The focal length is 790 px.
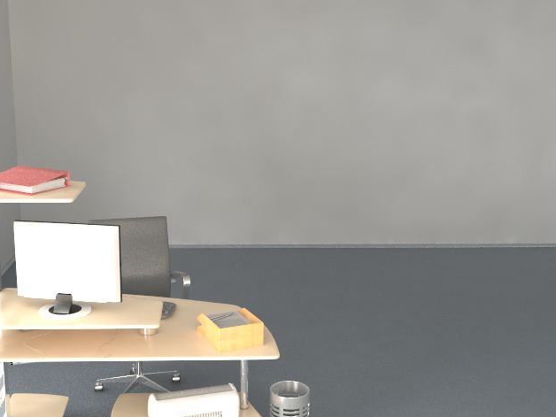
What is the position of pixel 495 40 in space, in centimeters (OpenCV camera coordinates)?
(217, -168, 800)

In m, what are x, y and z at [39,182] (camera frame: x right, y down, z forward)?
(-1.07, -0.12, 3.49)

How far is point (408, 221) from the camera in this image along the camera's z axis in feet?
27.3

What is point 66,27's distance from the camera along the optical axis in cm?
760

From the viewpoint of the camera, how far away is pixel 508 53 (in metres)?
8.04

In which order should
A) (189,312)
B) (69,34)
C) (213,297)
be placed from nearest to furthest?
(189,312) < (213,297) < (69,34)

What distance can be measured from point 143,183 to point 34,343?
440cm

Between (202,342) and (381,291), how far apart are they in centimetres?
338

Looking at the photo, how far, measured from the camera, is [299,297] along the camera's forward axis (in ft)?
21.9

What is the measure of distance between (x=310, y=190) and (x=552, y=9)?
3.00m

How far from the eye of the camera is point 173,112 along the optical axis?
25.8ft

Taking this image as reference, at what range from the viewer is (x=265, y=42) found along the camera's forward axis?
780 centimetres

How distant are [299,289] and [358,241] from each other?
1.60 meters

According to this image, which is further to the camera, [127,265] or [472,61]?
[472,61]

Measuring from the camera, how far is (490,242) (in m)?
8.46

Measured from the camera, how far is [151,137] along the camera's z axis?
7905 millimetres

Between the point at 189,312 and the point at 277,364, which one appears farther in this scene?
the point at 277,364

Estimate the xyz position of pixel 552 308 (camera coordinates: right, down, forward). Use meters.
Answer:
(2.26, 0.83, 6.56)

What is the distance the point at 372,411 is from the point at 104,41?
470 cm

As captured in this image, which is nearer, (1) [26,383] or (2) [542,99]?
(1) [26,383]

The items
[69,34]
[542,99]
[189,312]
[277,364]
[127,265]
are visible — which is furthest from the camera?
[542,99]

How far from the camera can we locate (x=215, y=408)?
3.86 meters

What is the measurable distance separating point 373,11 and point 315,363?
3.95 metres
